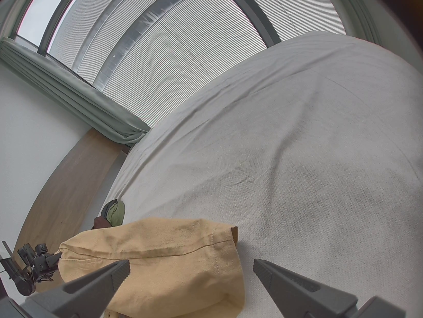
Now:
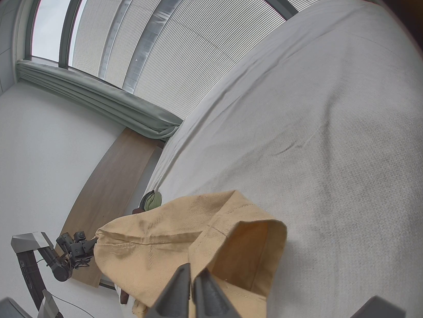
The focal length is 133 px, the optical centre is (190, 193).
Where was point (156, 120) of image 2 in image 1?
[124, 124]
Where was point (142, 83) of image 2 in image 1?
[114, 81]
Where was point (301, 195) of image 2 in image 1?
[247, 222]
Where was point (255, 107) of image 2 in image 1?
[220, 136]
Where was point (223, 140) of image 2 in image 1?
[188, 161]
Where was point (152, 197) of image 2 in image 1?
[116, 207]
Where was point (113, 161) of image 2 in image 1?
[74, 162]
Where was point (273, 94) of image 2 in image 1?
[237, 126]
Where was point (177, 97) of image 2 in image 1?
[148, 104]
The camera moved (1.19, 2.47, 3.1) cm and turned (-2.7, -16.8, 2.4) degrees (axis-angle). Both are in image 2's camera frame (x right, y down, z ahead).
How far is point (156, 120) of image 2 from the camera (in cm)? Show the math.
Same point in image 1: (124, 124)
Lens distortion: too large to triangulate
Depth ~ 118.0 cm
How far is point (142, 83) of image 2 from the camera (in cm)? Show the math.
Same point in image 1: (114, 81)
Lens distortion: too large to triangulate
Depth ~ 95.8 cm
